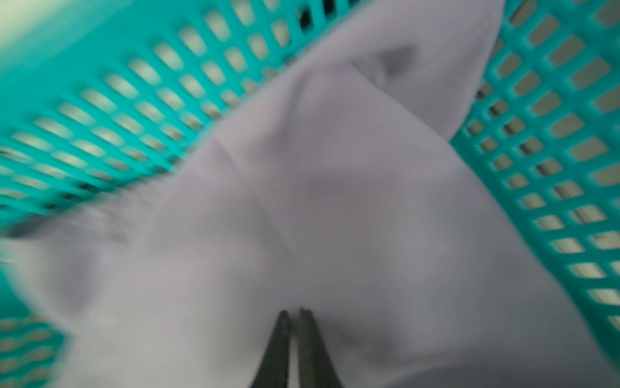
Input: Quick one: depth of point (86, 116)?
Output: The depth is 85 mm.
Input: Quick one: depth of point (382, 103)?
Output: The depth is 97 mm.
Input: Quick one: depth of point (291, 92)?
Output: The depth is 93 mm.
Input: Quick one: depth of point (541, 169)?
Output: The depth is 99 mm.
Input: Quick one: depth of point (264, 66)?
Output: The depth is 95 mm.
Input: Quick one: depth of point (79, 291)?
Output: The depth is 107 mm.
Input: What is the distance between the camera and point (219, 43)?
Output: 81 mm.
